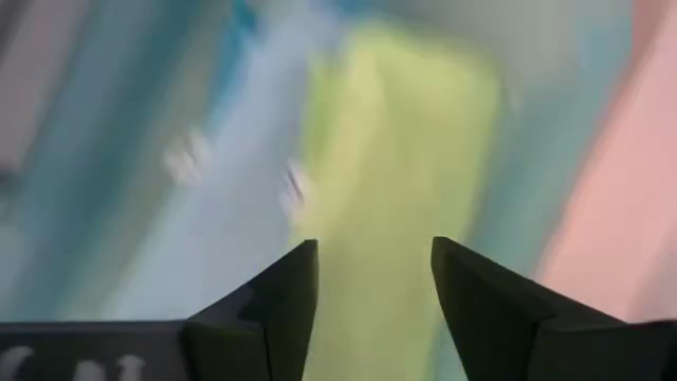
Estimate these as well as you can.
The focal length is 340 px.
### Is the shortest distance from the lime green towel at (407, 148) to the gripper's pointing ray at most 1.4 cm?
Nope

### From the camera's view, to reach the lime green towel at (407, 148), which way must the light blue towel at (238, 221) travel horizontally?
Right

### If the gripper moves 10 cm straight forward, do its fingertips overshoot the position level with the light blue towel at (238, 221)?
Yep

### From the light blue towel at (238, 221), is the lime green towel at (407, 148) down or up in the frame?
Up

